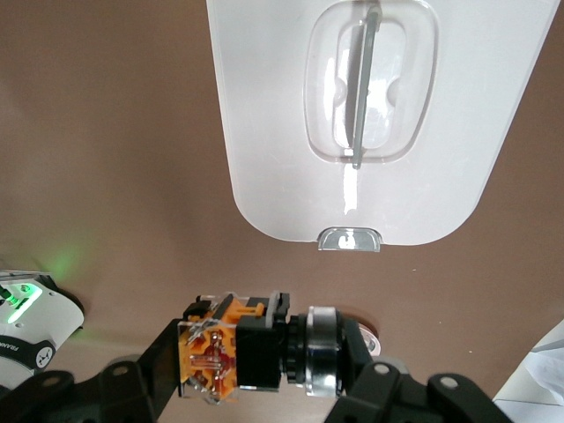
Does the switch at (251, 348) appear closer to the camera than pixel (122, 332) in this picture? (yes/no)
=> Yes.
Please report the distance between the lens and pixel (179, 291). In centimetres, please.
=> Roughly 68.6cm.
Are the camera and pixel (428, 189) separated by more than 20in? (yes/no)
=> No.
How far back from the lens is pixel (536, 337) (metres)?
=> Roughly 0.688m.
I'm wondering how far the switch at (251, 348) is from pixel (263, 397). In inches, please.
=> Roughly 37.2in.
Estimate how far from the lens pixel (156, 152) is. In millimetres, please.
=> Roughly 494mm.
